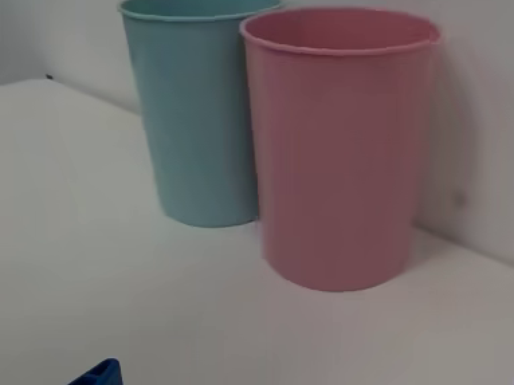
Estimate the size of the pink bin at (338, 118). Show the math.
Real span: about 26.3 cm
Edge pixels: (340, 8), (340, 290)
Span in pixels = 290 - 8 = 282 px
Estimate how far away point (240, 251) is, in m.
0.54
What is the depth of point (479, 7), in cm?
44.0
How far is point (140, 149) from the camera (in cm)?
74.1
